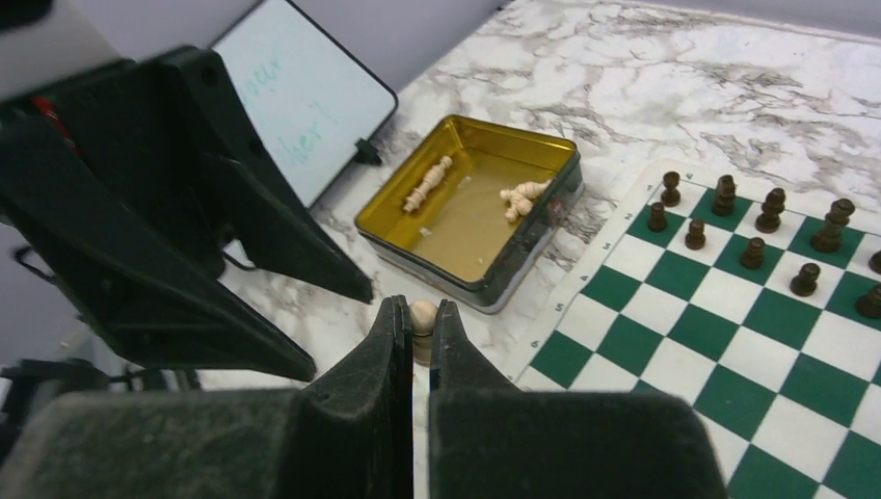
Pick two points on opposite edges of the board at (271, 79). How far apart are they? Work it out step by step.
Actual span ≈ 20.1 cm
Edge pixels: (223, 36), (354, 153)
Apparent span = √((354 - 223)² + (153 - 36)²) = 176 px
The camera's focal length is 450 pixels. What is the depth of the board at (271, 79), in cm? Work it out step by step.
Distance = focal length · actual span / apparent span = 450 · 20.1 / 176 = 51.4 cm
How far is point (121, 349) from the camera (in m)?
0.175
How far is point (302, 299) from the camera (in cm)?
50.1
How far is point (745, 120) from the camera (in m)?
0.423
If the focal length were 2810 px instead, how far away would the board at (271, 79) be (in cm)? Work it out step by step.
Distance = focal length · actual span / apparent span = 2810 · 20.1 / 176 = 320.9 cm
